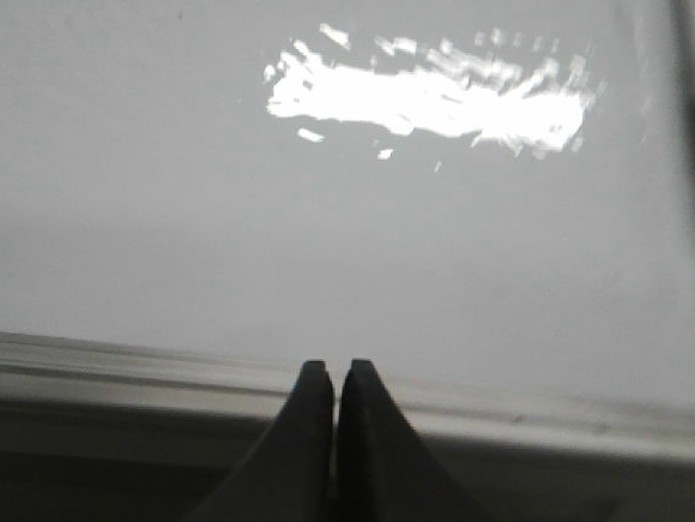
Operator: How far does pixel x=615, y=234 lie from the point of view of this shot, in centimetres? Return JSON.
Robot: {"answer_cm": 22.4}
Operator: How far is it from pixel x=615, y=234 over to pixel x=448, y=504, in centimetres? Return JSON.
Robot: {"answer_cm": 18.1}
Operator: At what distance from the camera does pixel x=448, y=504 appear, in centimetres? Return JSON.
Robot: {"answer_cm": 7.1}
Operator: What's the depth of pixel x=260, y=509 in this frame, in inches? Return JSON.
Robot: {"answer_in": 2.7}
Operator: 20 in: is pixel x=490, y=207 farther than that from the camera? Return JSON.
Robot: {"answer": false}
